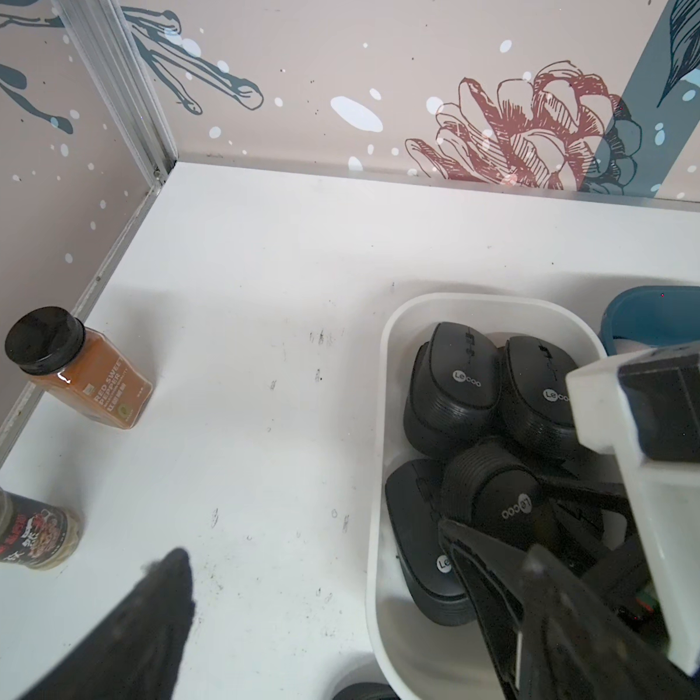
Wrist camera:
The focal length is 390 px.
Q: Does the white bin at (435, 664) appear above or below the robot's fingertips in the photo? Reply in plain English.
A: In the photo, the white bin at (435, 664) is below the robot's fingertips.
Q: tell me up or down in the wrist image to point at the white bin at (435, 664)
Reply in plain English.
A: Down, toward the white bin at (435, 664).
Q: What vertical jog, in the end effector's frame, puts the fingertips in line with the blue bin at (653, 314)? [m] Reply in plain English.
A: It's 0.039 m down.
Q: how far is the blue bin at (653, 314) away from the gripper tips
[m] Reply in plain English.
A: The gap is 0.345 m.
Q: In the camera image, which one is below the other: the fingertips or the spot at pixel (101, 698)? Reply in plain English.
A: In the camera image, the spot at pixel (101, 698) is below the fingertips.
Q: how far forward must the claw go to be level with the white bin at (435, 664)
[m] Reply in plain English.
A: The white bin at (435, 664): 0.072 m.
